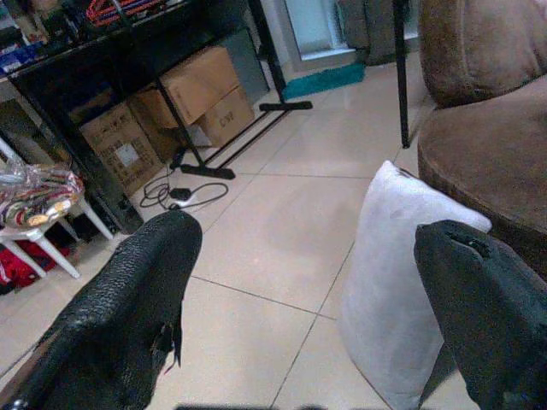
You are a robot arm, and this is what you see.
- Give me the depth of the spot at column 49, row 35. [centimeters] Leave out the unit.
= 147.1
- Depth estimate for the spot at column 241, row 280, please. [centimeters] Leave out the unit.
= 101.7
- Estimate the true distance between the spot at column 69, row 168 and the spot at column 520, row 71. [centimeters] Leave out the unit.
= 136.1
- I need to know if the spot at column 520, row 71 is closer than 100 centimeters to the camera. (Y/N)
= Y
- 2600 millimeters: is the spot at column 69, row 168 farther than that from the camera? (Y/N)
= N
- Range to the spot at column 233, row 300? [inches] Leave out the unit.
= 38.1
